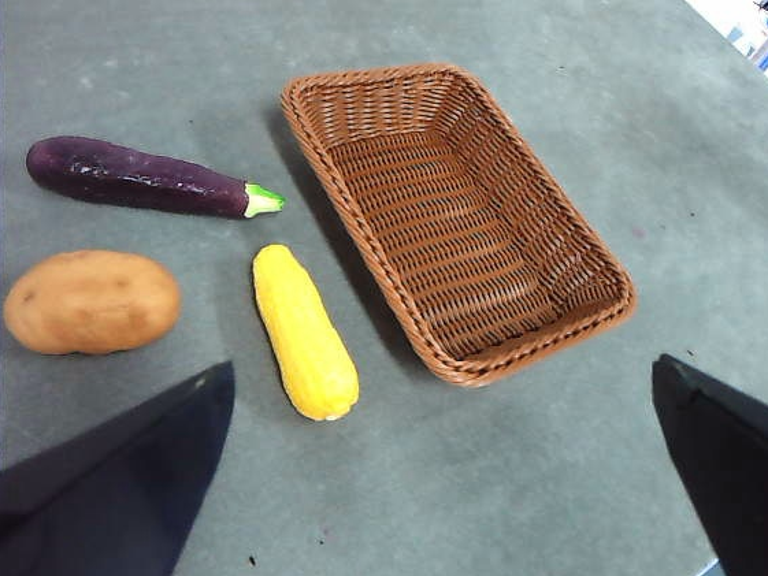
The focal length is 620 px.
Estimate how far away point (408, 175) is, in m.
0.558
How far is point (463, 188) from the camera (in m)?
0.571
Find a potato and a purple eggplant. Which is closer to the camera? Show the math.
Potato: pixel (86, 300), depth ≈ 35.5 cm
Purple eggplant: pixel (84, 168), depth ≈ 42.9 cm
Compare the depths: 35.5 < 42.9
Closer to the camera: potato
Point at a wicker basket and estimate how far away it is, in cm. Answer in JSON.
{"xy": [494, 275], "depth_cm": 51.9}
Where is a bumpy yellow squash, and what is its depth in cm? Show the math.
Location: (318, 371)
Edges: (273, 346), (328, 319)
Span in the image = √((328 - 273)² + (346 - 319)²) = 61 px
True span ≈ 3.9 cm
Depth = focal length · true span / span in the image = 620 · 3.9 / 61 = 39.6 cm
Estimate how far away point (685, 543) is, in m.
0.440
